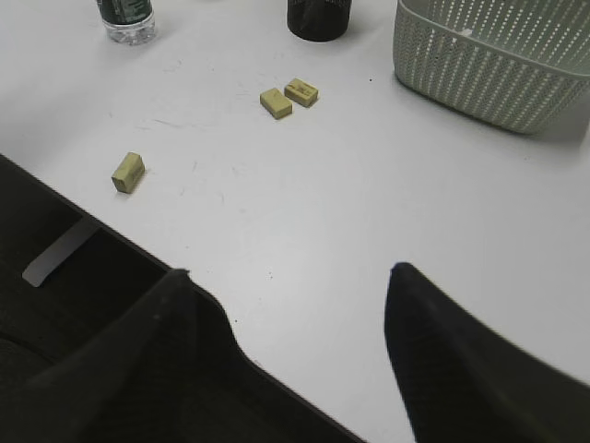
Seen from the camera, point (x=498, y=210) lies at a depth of 16 inches.
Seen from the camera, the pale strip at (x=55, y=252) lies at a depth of 48 inches.
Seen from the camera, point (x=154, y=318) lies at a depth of 4 inches.
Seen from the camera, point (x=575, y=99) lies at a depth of 17 inches.
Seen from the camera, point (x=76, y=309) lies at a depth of 45 inches.
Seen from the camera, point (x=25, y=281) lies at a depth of 46 inches.
